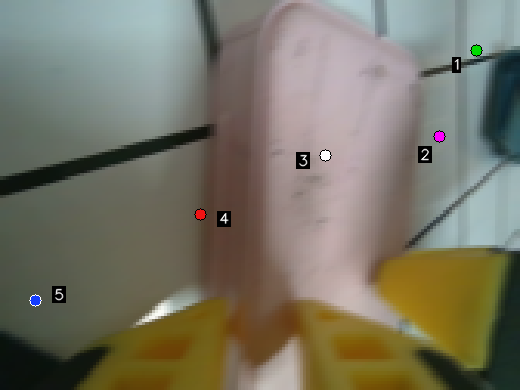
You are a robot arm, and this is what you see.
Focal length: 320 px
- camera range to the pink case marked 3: 0.094 metres.
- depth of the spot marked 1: 0.231 metres.
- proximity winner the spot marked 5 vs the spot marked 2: The spot marked 5.
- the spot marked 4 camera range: 0.105 metres.
